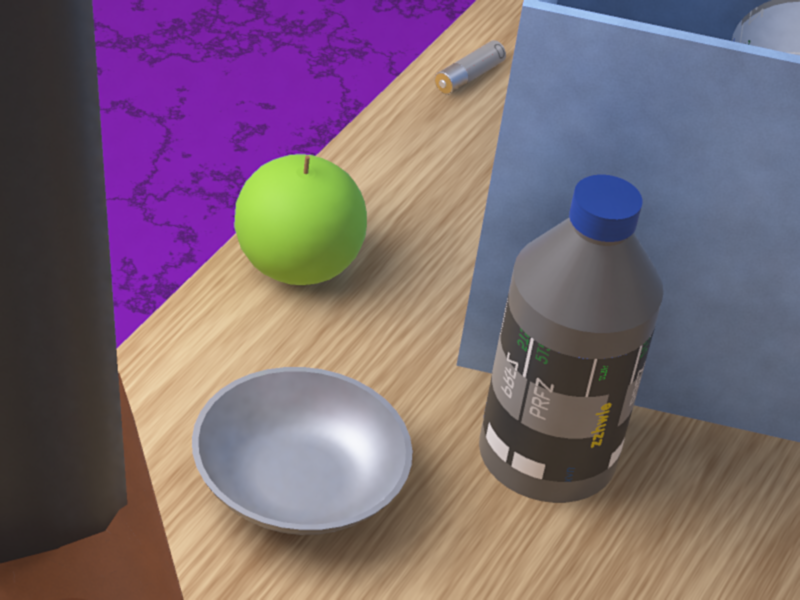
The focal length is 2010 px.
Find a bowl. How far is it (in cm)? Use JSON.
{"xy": [301, 450], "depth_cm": 95.5}
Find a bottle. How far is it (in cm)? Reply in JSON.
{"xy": [572, 348], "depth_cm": 88.6}
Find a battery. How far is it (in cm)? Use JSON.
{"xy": [470, 67], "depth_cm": 118.2}
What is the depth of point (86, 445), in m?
0.60
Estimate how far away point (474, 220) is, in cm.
110.0
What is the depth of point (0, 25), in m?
0.48
